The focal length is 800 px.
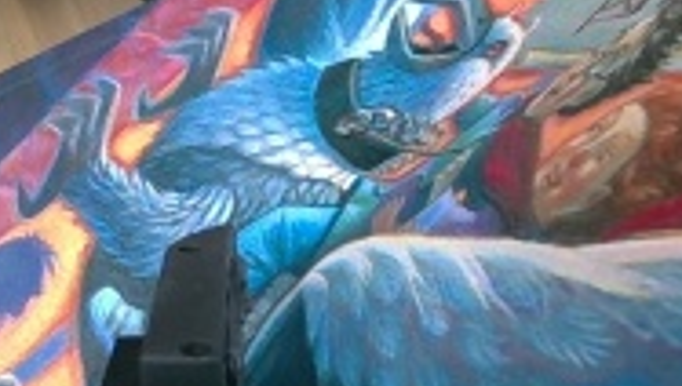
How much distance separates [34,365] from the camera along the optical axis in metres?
0.13

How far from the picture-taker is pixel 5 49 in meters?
0.29

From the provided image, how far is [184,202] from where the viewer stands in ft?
0.48

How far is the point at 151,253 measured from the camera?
0.14 meters

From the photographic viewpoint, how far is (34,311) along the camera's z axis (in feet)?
0.48

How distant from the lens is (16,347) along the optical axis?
0.457ft

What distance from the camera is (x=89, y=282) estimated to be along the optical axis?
14.5 centimetres

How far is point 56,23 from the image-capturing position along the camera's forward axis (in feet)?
0.96
